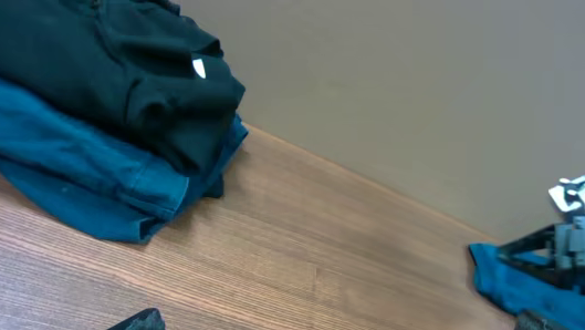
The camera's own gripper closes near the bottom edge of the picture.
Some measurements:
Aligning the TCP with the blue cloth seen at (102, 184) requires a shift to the left.
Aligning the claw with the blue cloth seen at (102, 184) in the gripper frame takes 7.6 inches to the left and 1.6 inches down.
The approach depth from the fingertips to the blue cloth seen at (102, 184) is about 7.5 inches.
